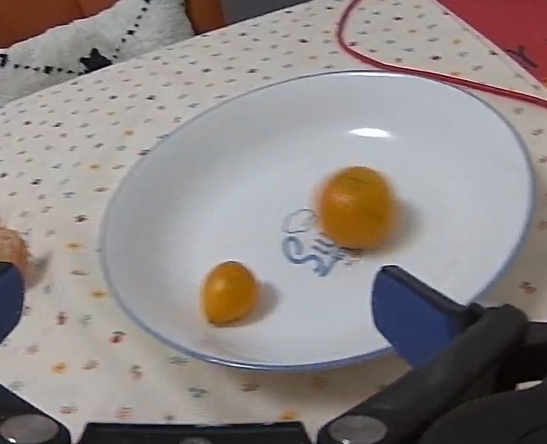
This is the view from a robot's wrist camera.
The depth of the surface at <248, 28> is 20.8 inches.
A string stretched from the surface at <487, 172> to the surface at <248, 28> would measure 13.6 inches.
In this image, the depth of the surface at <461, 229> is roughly 9.8 inches.
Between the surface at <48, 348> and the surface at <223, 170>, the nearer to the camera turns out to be the surface at <48, 348>.
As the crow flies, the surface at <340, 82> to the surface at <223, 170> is 3.5 inches.
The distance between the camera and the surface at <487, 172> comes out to 10.0 inches.
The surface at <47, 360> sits 10.2 inches from the camera.
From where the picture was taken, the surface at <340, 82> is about 12.9 inches away.
